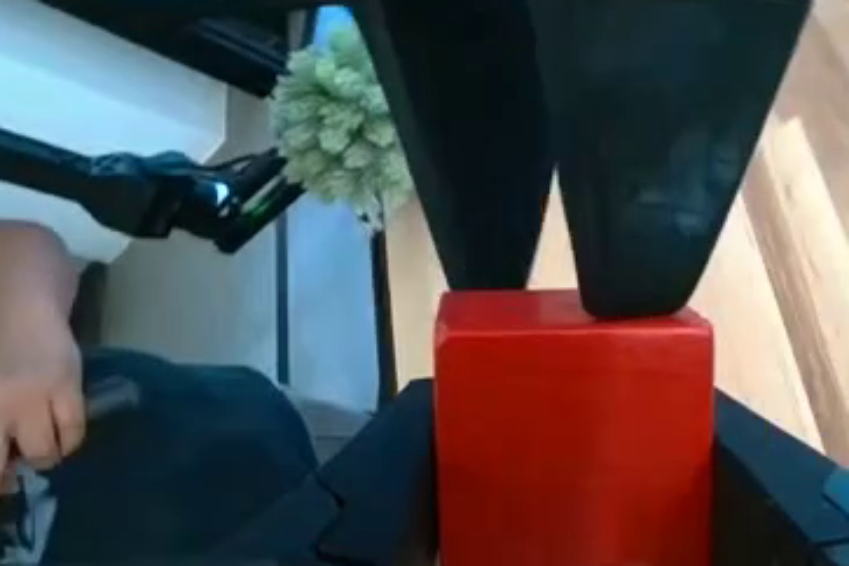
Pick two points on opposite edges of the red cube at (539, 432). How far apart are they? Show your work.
Physical span ≈ 3.1 cm
Edge pixels: (433, 432), (714, 432)
Apparent span = 714 - 433 = 281 px
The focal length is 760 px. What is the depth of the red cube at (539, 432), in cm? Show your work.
Distance = focal length * physical span / apparent span = 760 * 3.1 / 281 = 8.4 cm
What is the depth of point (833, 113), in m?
0.405
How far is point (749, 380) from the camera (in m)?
0.403
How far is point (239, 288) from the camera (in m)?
2.883
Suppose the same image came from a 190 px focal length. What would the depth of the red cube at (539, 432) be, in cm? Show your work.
Distance = focal length * physical span / apparent span = 190 * 3.1 / 281 = 2.1 cm
